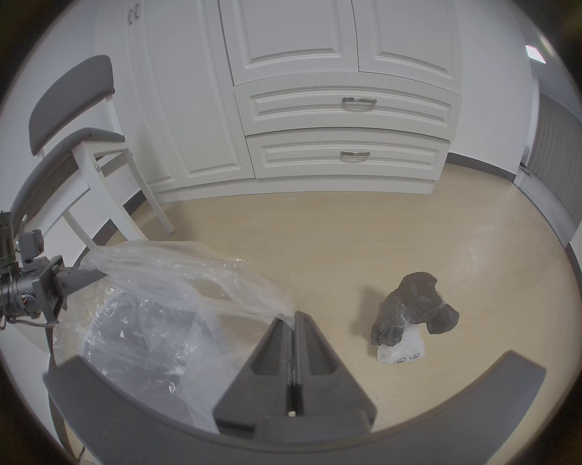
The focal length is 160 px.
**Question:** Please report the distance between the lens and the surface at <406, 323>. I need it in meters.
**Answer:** 0.186 meters

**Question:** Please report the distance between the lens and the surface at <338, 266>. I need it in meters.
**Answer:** 0.392 meters

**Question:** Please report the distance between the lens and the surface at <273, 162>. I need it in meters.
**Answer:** 0.583 meters

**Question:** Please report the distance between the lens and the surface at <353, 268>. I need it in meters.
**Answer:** 0.383 meters

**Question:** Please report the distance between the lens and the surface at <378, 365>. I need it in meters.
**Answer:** 0.218 meters

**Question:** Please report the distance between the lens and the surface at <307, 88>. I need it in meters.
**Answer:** 0.375 meters

